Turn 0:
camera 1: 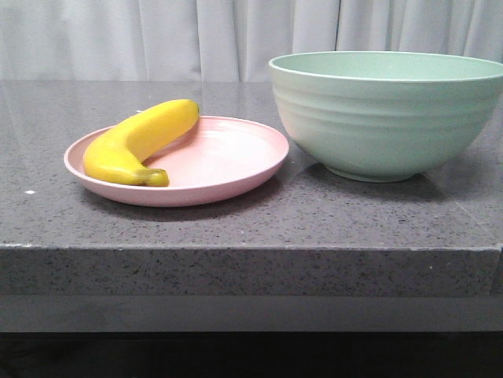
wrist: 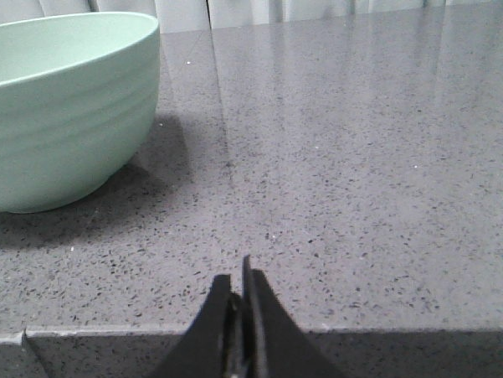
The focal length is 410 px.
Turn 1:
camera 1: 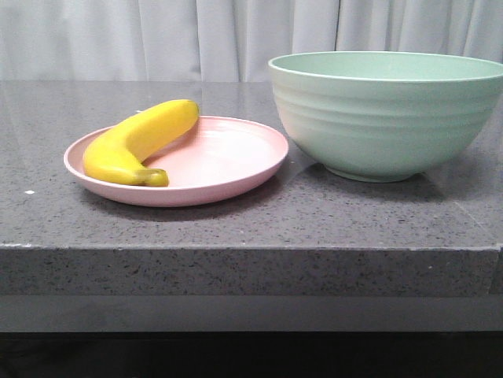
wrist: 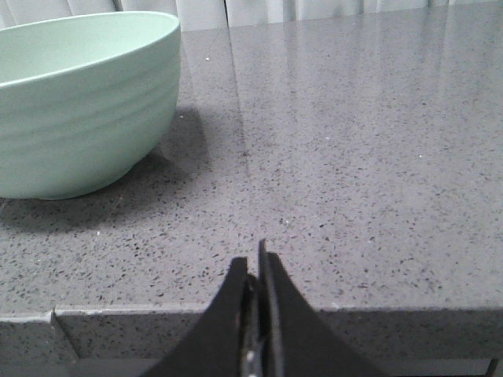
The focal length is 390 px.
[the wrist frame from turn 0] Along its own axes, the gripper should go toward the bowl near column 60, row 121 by 8.9 centimeters left and 3.1 centimeters up.
